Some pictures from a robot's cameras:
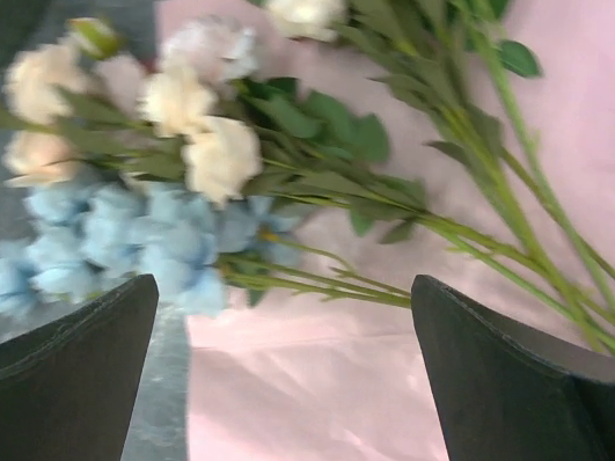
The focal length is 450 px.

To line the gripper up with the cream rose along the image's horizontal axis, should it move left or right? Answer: right
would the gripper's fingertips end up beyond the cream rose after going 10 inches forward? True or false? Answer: true
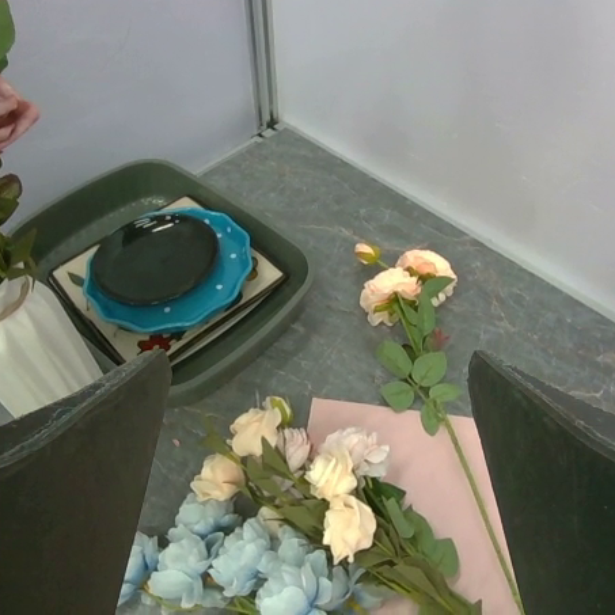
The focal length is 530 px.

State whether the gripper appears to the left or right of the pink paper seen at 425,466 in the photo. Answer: left
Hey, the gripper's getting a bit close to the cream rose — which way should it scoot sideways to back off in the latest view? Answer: left
